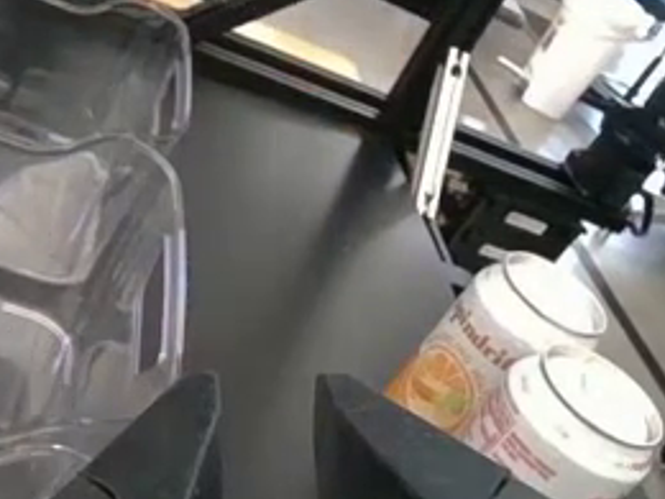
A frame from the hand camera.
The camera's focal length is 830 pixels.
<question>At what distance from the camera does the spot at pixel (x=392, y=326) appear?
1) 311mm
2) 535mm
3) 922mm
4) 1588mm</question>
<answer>2</answer>
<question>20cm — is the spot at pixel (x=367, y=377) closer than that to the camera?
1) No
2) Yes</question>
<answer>1</answer>
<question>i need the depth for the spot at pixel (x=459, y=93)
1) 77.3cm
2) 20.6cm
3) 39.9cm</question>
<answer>1</answer>
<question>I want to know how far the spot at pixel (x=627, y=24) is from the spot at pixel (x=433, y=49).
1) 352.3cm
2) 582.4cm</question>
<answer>1</answer>
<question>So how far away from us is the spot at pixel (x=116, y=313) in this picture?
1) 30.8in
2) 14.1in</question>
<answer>2</answer>
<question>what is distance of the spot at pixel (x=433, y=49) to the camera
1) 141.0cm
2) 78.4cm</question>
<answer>2</answer>
